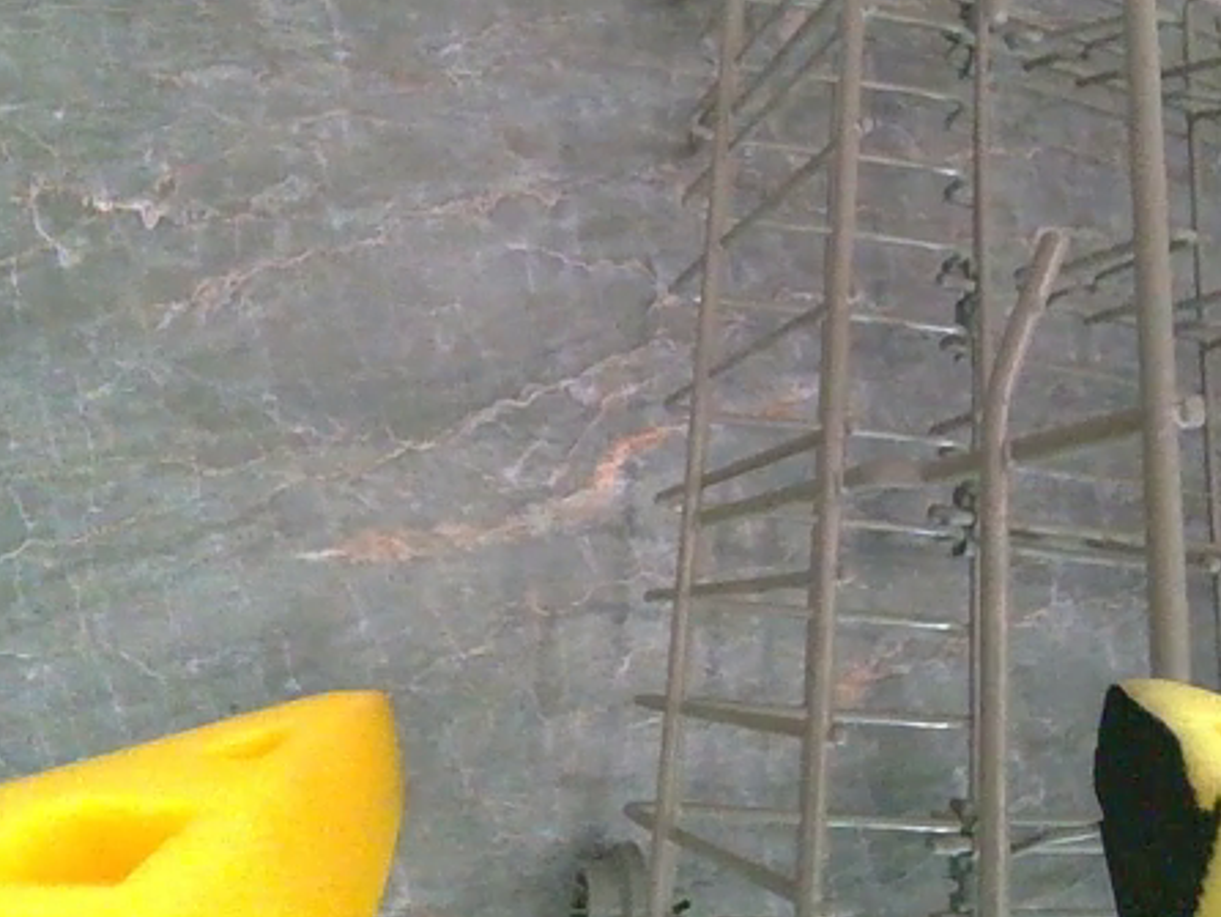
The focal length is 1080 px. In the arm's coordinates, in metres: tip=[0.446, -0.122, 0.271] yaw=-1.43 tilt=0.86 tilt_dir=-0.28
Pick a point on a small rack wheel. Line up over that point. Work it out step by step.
Small rack wheel: pixel (609, 901)
Where the gripper would land: (386, 709)
Error right in the image ≈ 0.062 m
Error up in the image ≈ -0.052 m
Image right, in the arm's axes = (cos(yaw), sin(yaw)) = (cos(-1.43), sin(-1.43)) = (0.140, -0.990)
Image up, in the arm's axes = (-sin(yaw), cos(yaw)) = (0.990, 0.140)
Move = error right * image right + error up * image up = 0.062 * (0.140, -0.990) + (-0.052) * (0.990, 0.140) = (-0.043, -0.069) m
Target = tip + move = (0.446, -0.122) + (-0.043, -0.069) = (0.403, -0.191) m
Length of the move = sqrt((-0.043)^2 + (-0.069)^2) = 0.081 m
Lined up to begin with (within 0.02 m)? 0.081 >= 0.02, so no
